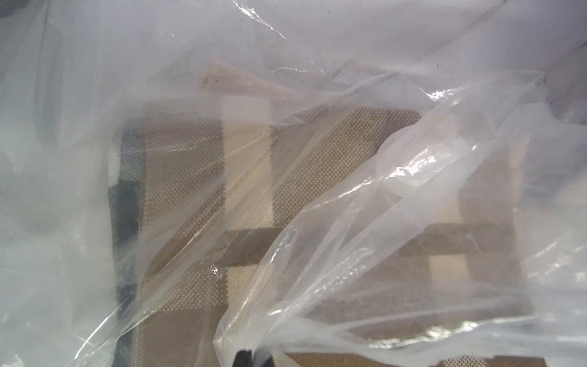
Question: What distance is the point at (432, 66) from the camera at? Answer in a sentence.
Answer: The point at (432, 66) sits about 0.322 m away.

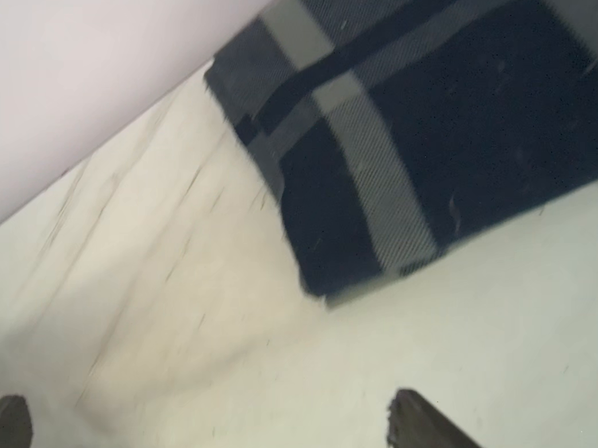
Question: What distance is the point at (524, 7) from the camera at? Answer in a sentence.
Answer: The point at (524, 7) sits about 0.280 m away.

